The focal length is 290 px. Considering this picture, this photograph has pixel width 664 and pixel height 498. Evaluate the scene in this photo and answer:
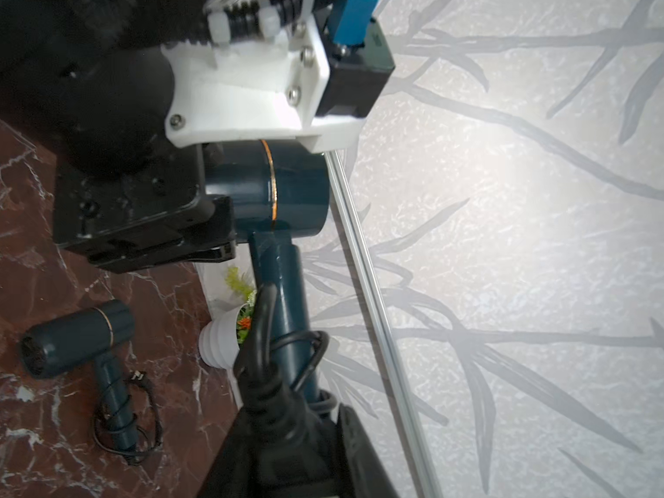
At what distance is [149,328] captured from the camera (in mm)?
504

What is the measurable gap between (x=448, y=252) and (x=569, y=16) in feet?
1.266

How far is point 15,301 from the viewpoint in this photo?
0.327 m

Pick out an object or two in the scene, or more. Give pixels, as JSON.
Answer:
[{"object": "cord", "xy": [268, 385]}]

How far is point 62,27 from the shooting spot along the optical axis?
0.230 ft

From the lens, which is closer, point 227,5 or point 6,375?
point 227,5

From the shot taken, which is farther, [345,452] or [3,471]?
[3,471]

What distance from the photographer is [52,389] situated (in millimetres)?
341

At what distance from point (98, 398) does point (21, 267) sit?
0.202 metres

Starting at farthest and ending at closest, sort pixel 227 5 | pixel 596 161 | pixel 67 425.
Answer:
pixel 596 161 → pixel 67 425 → pixel 227 5

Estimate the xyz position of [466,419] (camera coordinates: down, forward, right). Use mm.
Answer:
(305, 598, 250)

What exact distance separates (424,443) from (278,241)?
1.920 ft

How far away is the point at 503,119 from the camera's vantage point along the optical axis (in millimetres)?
549

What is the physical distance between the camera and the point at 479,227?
1.872ft

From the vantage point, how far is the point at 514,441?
582 millimetres

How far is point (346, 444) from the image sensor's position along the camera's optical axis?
71mm

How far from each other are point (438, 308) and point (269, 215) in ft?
1.620

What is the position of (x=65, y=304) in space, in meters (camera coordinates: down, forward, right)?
(0.076, 0.382, -0.394)
